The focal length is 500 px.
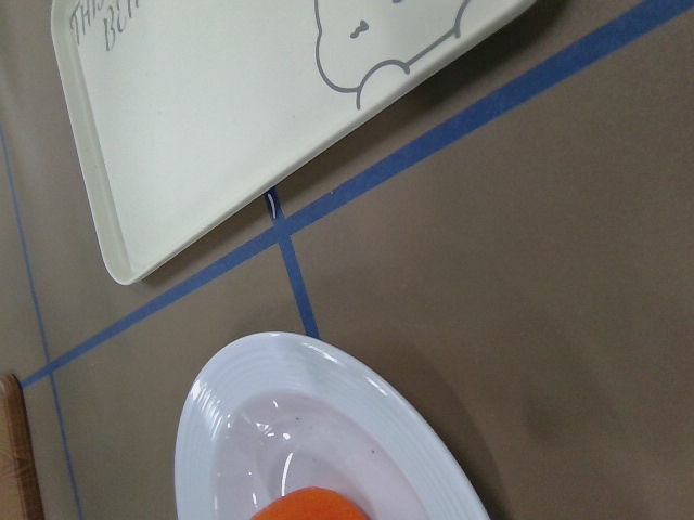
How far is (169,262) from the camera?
1.193 ft

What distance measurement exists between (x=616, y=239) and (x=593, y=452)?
7.9 centimetres

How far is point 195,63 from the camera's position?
32.0 centimetres

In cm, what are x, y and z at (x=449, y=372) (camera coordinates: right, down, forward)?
(4.4, 5.0, 22.0)

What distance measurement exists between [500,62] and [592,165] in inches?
2.15

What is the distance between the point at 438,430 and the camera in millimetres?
226

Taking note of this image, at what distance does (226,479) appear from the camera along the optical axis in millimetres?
298

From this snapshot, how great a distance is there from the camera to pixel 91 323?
458mm

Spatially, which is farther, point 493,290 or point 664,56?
point 493,290

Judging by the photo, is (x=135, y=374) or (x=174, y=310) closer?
(x=174, y=310)

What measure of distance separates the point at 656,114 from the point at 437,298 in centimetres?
10.7

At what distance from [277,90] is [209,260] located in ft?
0.398

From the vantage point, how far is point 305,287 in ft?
0.902

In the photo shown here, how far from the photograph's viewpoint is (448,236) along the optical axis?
0.709ft

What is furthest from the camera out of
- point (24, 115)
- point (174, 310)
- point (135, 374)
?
point (24, 115)

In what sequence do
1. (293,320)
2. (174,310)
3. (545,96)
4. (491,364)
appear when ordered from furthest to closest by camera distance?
(174,310), (293,320), (491,364), (545,96)

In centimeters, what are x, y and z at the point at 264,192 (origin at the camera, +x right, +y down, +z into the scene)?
(-4.7, -3.7, 27.8)

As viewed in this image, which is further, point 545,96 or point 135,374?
point 135,374

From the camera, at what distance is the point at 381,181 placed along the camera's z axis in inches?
9.32

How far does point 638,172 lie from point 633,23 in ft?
0.163

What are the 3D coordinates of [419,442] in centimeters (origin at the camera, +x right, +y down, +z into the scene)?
(2.7, 7.1, 19.4)

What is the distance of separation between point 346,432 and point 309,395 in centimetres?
2.6

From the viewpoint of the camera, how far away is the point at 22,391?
1.967ft
